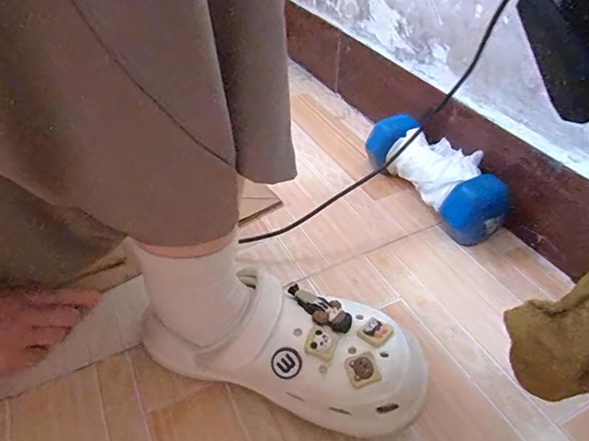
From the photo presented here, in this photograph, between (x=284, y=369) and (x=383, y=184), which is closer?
(x=284, y=369)

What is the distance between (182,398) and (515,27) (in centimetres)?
47.3

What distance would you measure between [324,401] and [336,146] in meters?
0.414

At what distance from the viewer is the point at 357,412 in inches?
12.88

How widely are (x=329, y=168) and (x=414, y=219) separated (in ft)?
0.469

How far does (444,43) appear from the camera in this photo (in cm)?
54.8

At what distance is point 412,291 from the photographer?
1.552 feet

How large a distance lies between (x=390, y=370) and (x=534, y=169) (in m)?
0.288

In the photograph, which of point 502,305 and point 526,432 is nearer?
point 526,432

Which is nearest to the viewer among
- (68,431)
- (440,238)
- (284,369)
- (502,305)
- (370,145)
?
(284,369)

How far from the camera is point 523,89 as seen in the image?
1.575 ft

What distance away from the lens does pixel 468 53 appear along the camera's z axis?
0.521 metres

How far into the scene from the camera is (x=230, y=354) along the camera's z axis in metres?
0.338

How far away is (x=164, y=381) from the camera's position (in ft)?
1.328

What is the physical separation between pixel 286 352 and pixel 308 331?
0.025m

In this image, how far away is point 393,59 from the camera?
63.5cm

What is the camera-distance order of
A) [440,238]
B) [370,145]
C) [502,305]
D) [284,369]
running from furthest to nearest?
1. [370,145]
2. [440,238]
3. [502,305]
4. [284,369]

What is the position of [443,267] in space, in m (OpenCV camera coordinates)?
(0.159, 0.051, 0.497)

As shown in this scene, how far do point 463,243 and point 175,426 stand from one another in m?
0.353

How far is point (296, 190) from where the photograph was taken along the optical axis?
1.948 ft

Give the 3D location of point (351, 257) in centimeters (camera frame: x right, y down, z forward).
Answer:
(6.3, 4.1, 51.0)

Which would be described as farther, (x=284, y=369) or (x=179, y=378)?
(x=179, y=378)

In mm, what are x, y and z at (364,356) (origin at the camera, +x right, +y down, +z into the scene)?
(49, 96, 325)
